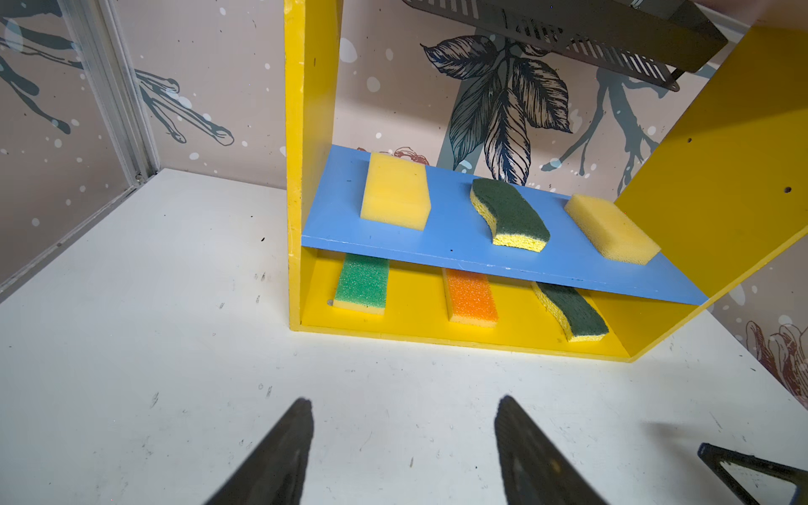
fingertip-to-orange-topped yellow sponge at [467, 288] lateral offset:
10.2 cm to the right
required lateral move for the green-topped yellow sponge at [585, 327]:
right
tool tip to the orange-topped yellow sponge at [467, 288] along axis:
29.4 cm
the yellow block at [397, 204] offset from gripper (L/R):
0.2 cm to the left
